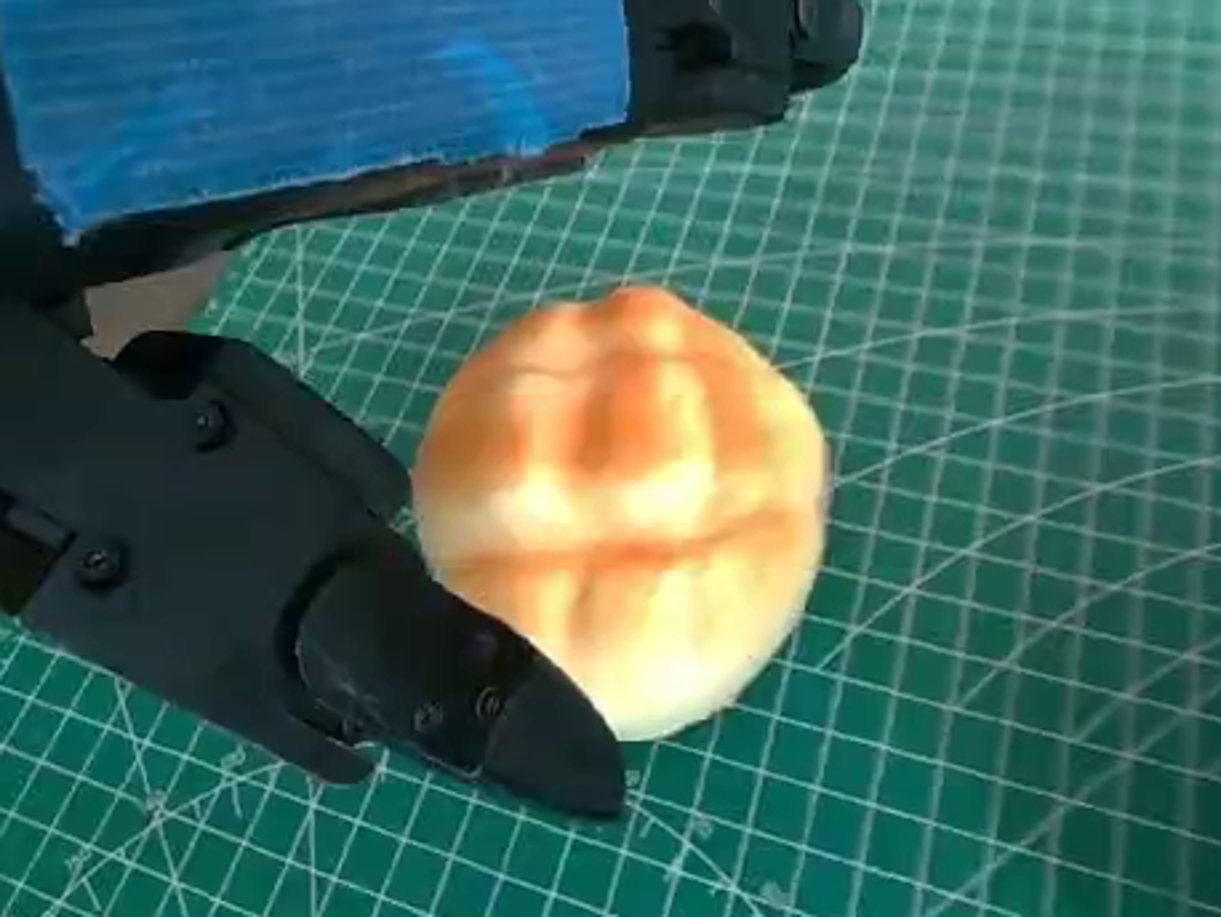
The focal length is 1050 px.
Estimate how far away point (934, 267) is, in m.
0.241
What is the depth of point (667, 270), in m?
0.254
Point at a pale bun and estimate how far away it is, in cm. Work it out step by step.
Location: (625, 473)
Opposite edges: (472, 355), (787, 631)
Apparent span = √((787 − 472)² + (631 − 355)²) = 419 px
Real span ≈ 7.5 cm
Distance = focal length × real span ÷ apparent span = 1050 × 7.5 ÷ 419 = 18.8 cm
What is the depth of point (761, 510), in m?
0.176
